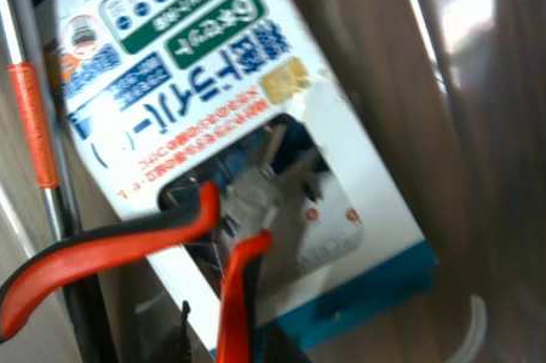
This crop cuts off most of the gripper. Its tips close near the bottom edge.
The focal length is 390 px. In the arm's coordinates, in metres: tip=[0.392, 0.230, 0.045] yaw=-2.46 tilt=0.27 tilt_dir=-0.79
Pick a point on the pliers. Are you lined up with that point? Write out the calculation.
Pliers: pixel (105, 248)
Where the gripper would land: (226, 331)
Gap right in the image ≈ -0.034 m
Gap up in the image ≈ 0.022 m
Image right, in the arm's axes = (cos(yaw), sin(yaw)) = (cos(-2.46), sin(-2.46)) = (-0.777, -0.630)
Image up, in the arm's axes = (-sin(yaw), cos(yaw)) = (0.630, -0.777)
Move = gap right × image right + gap up × image up = -0.034 × (-0.777, -0.630) + 0.022 × (0.630, -0.777) = (0.040, 0.004) m
Target = tip + move = (0.392, 0.230) + (0.040, 0.004) = (0.432, 0.234) m
Distance to move = √(0.040² + 0.004²) = 0.040 m
Lined up (within 0.02 m)? 0.040 ≥ 0.02, so no
